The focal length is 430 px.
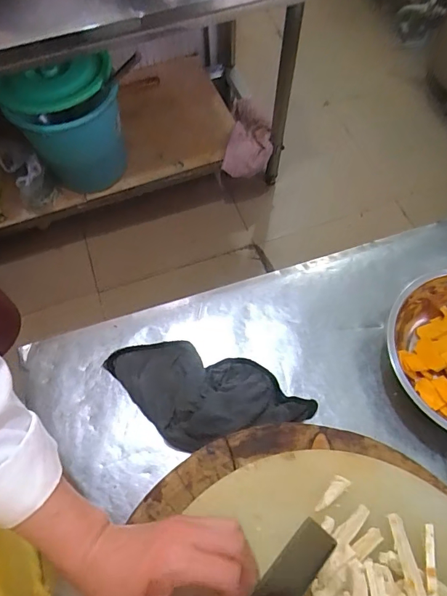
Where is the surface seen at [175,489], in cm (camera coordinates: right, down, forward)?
(-5.0, 19.8, 44.3)

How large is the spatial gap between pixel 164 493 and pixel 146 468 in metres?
0.09

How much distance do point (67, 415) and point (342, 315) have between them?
400mm

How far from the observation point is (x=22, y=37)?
3.428 ft

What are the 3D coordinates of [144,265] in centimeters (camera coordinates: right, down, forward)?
(-34.5, -14.2, 187.5)

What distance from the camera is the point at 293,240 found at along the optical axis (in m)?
1.85

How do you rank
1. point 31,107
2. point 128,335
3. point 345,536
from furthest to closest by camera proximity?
point 31,107 → point 128,335 → point 345,536

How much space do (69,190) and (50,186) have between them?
2.32 inches

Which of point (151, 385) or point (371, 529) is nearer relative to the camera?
point (371, 529)

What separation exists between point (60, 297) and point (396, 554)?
5.149 ft

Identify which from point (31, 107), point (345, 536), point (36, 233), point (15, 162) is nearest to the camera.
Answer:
point (345, 536)

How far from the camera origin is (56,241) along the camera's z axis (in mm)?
1694

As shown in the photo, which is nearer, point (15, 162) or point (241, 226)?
point (15, 162)

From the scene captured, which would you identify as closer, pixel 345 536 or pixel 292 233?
pixel 345 536

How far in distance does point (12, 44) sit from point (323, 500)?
1225mm

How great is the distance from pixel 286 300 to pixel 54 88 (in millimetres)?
1035

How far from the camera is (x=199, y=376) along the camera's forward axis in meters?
0.56

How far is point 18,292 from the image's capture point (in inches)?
67.13

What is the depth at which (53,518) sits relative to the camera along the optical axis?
1.155 feet

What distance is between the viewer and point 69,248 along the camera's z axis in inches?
66.91

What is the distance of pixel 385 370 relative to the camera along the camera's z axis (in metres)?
0.59

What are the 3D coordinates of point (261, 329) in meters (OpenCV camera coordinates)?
(0.055, 0.045, 0.612)

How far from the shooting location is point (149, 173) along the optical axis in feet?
4.99
